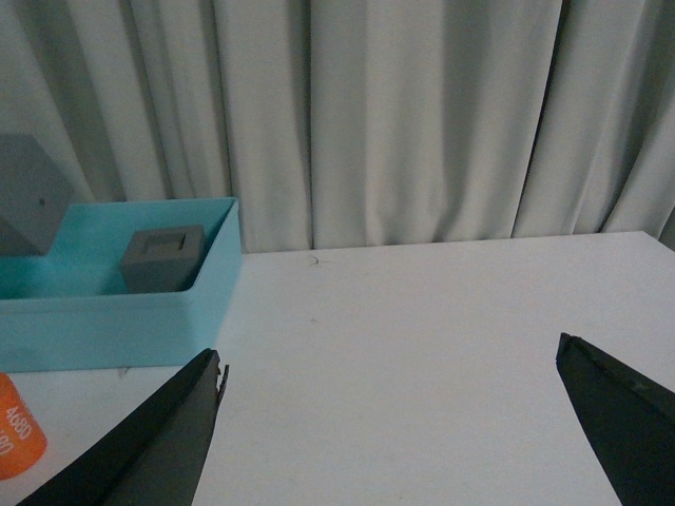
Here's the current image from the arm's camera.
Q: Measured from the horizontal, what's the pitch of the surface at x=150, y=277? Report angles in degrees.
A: 88
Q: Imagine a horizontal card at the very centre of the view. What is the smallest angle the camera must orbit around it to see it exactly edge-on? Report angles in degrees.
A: 30
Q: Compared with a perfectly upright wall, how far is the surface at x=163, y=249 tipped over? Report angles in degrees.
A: 84
